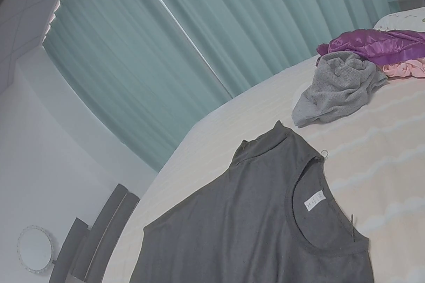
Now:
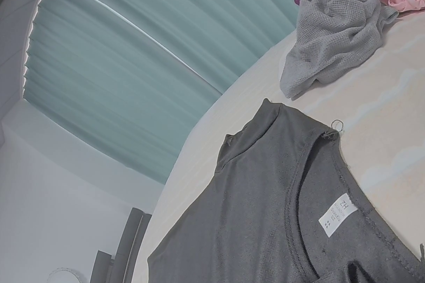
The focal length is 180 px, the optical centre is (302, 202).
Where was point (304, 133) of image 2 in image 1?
[303, 153]
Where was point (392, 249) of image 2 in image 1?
[339, 217]
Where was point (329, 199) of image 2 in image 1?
[311, 193]
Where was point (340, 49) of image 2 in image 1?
[338, 103]
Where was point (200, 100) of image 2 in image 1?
[210, 96]
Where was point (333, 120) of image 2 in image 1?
[322, 149]
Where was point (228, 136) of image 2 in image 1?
[244, 141]
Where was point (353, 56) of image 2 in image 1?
[345, 109]
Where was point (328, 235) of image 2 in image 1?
[309, 210]
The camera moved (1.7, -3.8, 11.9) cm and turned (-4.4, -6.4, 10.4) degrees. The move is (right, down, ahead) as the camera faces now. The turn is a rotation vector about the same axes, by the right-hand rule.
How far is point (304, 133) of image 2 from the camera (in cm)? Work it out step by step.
Match in image 1: (303, 153)
Lens distortion: small
Corrected for the turn = (303, 153) rotated by (4.4, 6.4, -10.4) degrees = (313, 136)
Shift in x = 313 - 304 = 9 px, too small to triangulate
Depth by eye: about 19.9 cm
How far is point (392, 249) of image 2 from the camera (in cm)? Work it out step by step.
Match in image 1: (339, 217)
Lens distortion: too large to triangulate
Depth by eye: about 10.1 cm
